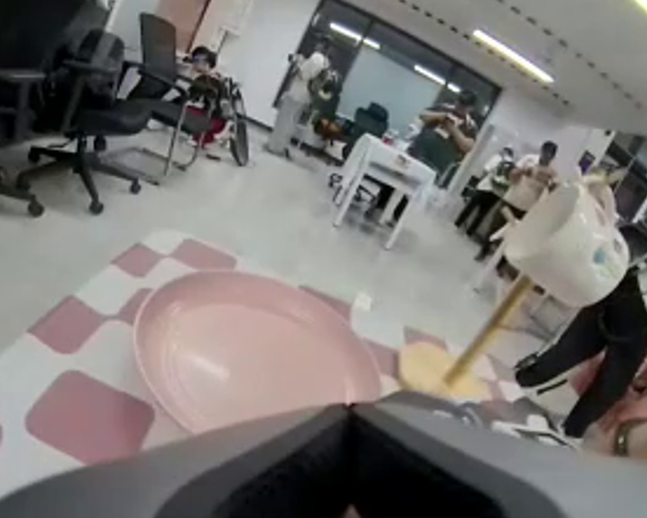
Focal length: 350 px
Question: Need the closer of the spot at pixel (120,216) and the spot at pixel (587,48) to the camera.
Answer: the spot at pixel (120,216)

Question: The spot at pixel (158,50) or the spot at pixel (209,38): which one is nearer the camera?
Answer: the spot at pixel (158,50)

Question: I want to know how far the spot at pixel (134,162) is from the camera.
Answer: 2.16 meters

